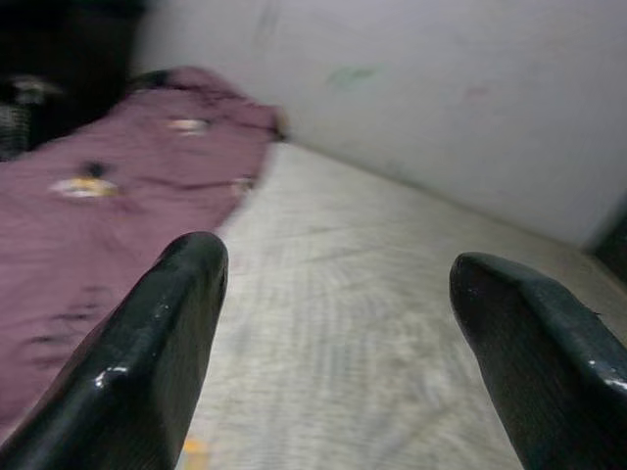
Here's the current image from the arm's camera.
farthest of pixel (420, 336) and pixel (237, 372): pixel (420, 336)
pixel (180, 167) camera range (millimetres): 918
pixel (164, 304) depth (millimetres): 67
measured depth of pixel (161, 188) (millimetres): 814
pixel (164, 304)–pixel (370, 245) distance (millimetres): 931
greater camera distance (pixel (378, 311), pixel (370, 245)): pixel (370, 245)
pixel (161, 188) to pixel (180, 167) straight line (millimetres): 120
